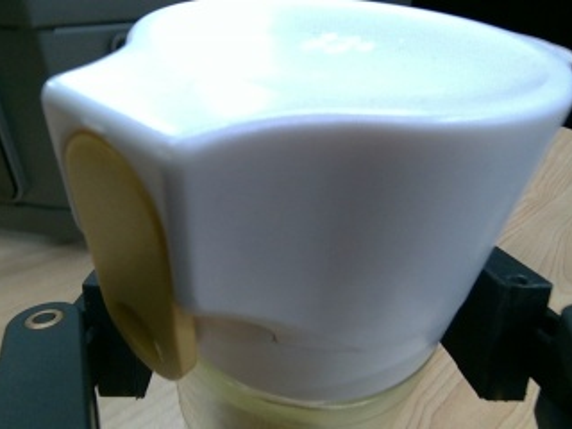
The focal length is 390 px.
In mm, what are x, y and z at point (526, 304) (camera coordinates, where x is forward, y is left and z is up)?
(73, -44, -16)

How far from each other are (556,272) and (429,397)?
0.493 feet

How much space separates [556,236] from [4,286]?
14.84 inches

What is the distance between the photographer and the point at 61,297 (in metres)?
0.205

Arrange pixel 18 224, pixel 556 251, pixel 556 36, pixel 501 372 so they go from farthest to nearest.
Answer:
pixel 556 36 → pixel 556 251 → pixel 18 224 → pixel 501 372

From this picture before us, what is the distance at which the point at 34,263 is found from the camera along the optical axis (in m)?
0.222

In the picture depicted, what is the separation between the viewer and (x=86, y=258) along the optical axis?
231 mm

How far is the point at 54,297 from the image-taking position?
20.4 cm

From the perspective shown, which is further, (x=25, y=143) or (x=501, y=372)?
(x=25, y=143)

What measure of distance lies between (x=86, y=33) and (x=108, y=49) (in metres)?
0.011

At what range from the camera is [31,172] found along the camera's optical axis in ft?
0.636

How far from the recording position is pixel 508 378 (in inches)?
3.07

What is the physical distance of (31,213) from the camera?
0.208 m

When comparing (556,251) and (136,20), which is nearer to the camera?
(136,20)

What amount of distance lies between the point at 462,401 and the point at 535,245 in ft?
0.527

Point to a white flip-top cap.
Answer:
(328, 179)

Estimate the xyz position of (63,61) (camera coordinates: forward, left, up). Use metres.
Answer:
(0.165, 0.099, 0.068)

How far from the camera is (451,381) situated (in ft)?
0.633
